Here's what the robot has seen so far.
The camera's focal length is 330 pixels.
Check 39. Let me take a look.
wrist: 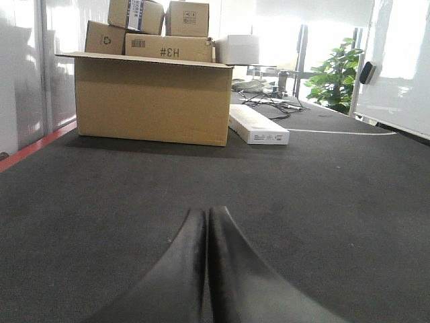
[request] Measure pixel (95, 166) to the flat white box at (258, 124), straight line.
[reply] About 59.2 centimetres.
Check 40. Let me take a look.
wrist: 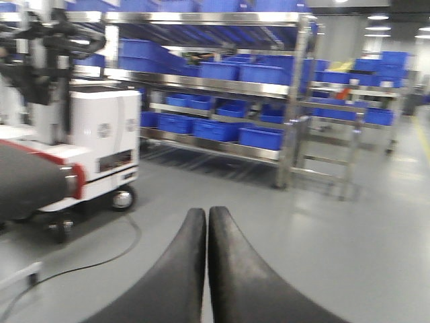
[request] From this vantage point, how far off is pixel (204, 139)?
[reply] About 315.3 centimetres.
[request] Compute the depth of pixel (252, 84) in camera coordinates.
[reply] About 282.2 centimetres.
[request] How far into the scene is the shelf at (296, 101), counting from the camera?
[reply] About 276.0 centimetres.
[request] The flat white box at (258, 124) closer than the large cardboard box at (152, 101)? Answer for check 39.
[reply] No.
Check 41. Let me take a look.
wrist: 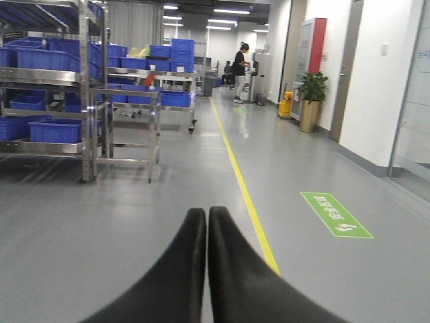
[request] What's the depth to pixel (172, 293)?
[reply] About 6.6 centimetres.
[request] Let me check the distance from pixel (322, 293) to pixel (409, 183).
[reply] About 207.3 centimetres.
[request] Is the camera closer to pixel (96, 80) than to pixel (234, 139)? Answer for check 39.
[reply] Yes.
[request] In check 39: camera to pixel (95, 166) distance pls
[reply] About 75.7 centimetres.
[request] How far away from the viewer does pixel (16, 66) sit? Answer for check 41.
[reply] About 250.7 centimetres.
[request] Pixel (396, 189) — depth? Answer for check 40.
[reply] About 318.4 centimetres.
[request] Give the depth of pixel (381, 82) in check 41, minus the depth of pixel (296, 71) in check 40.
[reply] 76.9 centimetres.
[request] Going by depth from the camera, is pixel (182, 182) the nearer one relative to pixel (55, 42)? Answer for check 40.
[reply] No.
